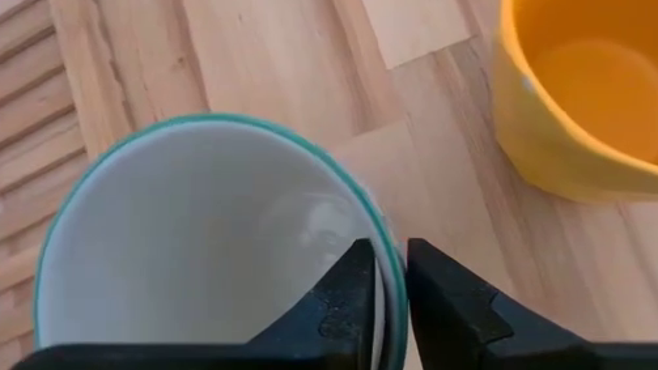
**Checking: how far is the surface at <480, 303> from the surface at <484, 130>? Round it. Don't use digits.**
Thirteen centimetres.

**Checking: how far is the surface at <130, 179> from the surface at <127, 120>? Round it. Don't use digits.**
Fourteen centimetres.

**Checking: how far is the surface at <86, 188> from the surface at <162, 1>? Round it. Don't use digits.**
Eighteen centimetres.

